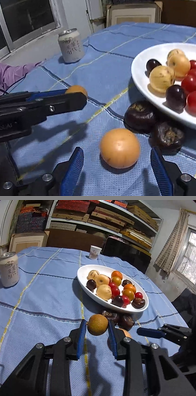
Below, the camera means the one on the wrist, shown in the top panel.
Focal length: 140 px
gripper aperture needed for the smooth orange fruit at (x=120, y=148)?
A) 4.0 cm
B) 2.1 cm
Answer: A) 4.0 cm
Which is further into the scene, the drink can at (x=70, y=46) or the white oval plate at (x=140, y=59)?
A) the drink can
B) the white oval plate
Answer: A) the drink can
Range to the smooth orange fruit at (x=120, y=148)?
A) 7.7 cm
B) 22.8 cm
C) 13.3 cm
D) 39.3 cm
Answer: C) 13.3 cm
